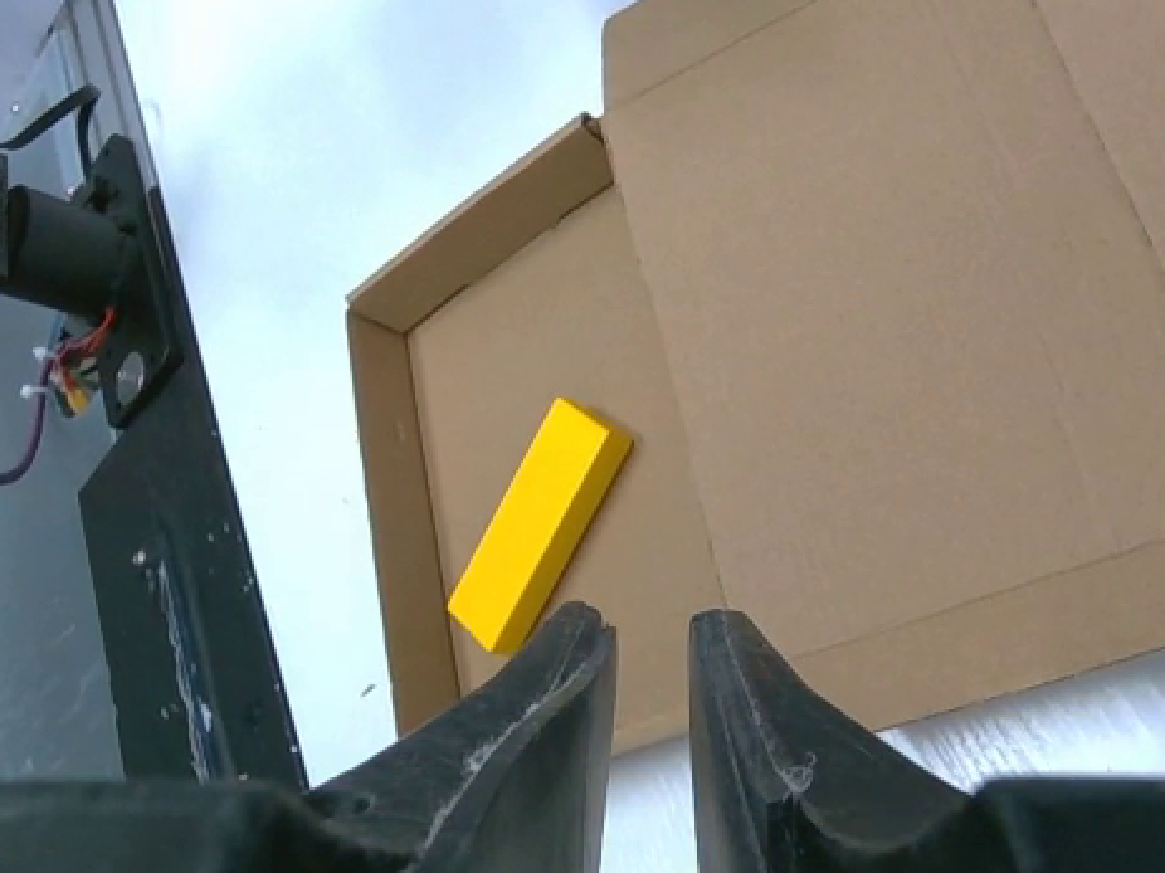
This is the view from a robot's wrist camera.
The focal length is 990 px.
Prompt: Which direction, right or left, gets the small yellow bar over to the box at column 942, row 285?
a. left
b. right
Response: b

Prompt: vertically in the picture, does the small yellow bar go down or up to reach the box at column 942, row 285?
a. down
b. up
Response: b

